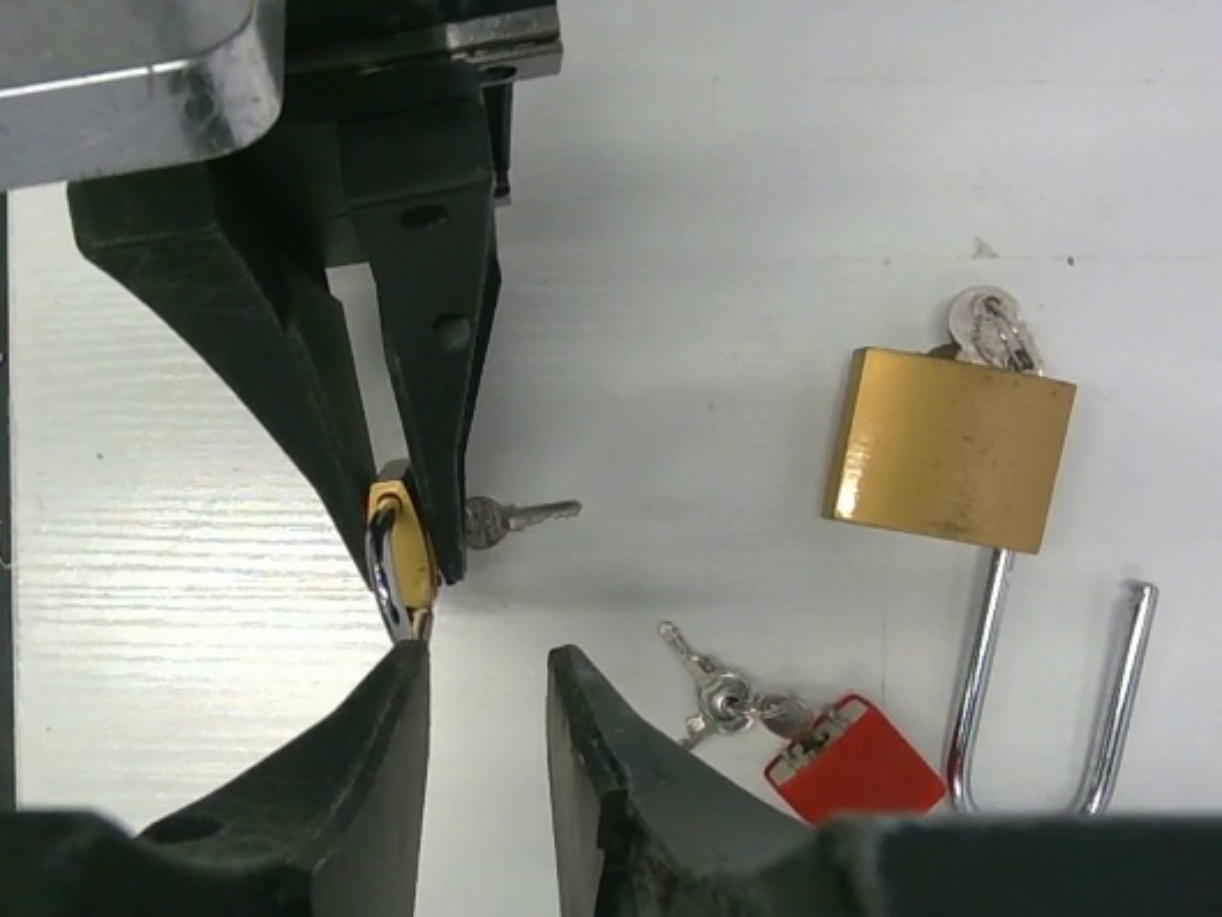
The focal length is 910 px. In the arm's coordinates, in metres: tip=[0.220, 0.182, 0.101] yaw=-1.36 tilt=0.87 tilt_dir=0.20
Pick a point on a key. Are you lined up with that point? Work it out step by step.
Key: at (490, 520)
Spot straight below the gripper: (488, 623)
Gap right in the image ≈ 0.001 m
Gap up in the image ≈ 0.028 m
Image right, in the arm's axes = (cos(yaw), sin(yaw)) = (cos(-1.36), sin(-1.36)) = (0.209, -0.978)
Image up, in the arm's axes = (-sin(yaw), cos(yaw)) = (0.978, 0.209)
Move = gap right × image right + gap up × image up = 0.001 × (0.209, -0.978) + 0.028 × (0.978, 0.209) = (0.028, 0.005) m
Goal = tip + move = (0.220, 0.182) + (0.028, 0.005) = (0.248, 0.187) m
Distance to move = √(0.028² + 0.005²) = 0.028 m
Lined up (within 0.02 m)? 0.028 ≥ 0.02, so no
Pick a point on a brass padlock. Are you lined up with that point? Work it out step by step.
Brass padlock: at (948, 451)
Spot straight below the gripper: (488, 623)
Gap right in the image ≈ 0.117 m
Gap up in the image ≈ 0.045 m
Image right, in the arm's axes = (cos(yaw), sin(yaw)) = (cos(-1.36), sin(-1.36)) = (0.209, -0.978)
Image up, in the arm's axes = (-sin(yaw), cos(yaw)) = (0.978, 0.209)
Move = gap right × image right + gap up × image up = 0.117 × (0.209, -0.978) + 0.045 × (0.978, 0.209) = (0.068, -0.105) m
Goal = tip + move = (0.220, 0.182) + (0.068, -0.105) = (0.288, 0.077) m
Distance to move = √(0.068² + (-0.105)²) = 0.125 m
Lined up (within 0.02 m)? 0.125 ≥ 0.02, so no
